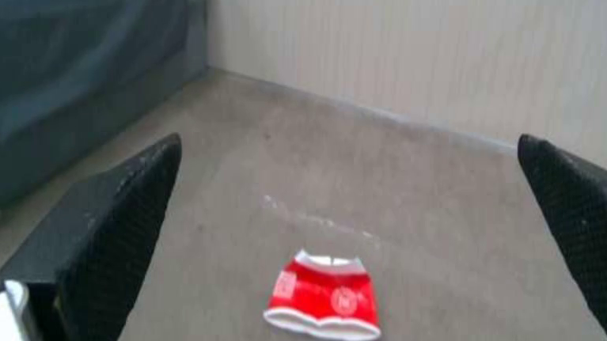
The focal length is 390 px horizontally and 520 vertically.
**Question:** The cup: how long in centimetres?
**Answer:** 15.7 cm

